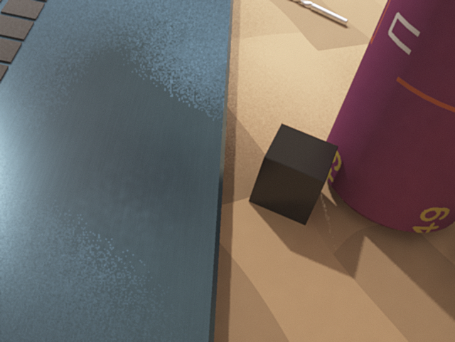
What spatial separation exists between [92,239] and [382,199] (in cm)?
11.1

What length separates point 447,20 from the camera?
0.18 meters

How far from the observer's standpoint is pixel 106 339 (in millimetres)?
165

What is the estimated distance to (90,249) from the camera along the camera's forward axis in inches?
7.32

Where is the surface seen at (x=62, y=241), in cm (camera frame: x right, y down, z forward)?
(-5.2, 2.2, 18.6)

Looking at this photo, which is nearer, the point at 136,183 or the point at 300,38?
the point at 136,183

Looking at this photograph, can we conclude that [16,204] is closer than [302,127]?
Yes

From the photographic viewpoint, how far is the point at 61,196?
19.9 cm

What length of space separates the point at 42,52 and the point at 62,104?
3.7 centimetres

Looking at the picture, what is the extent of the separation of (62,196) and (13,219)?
0.02 metres

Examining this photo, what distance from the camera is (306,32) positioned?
0.35 meters

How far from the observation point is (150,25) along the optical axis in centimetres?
29.5

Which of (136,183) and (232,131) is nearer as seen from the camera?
(136,183)

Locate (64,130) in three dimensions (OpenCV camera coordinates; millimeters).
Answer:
(-62, -16, 224)

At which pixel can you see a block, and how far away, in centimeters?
[293,174], 21.9 centimeters

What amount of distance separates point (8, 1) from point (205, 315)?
0.619 ft

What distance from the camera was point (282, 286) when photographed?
0.682 feet

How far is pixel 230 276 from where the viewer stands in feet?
0.68
